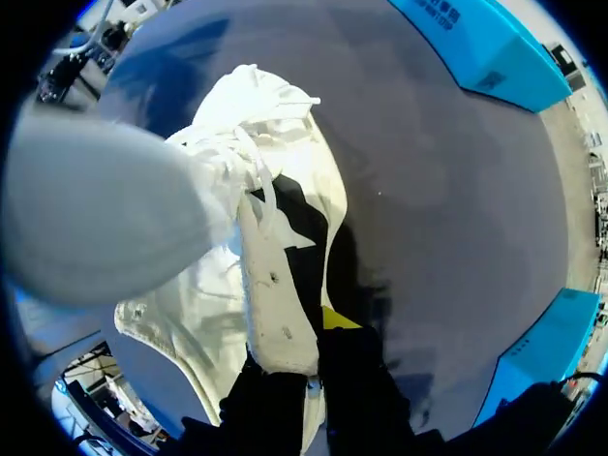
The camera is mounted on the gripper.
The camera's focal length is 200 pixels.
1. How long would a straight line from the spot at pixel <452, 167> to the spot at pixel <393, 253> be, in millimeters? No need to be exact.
115
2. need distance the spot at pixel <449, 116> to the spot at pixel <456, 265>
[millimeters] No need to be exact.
171
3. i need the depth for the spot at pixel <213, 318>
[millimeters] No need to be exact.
177
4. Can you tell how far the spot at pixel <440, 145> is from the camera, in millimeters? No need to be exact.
167
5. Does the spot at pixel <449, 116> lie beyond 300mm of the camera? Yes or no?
no
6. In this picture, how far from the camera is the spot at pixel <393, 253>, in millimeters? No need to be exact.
168
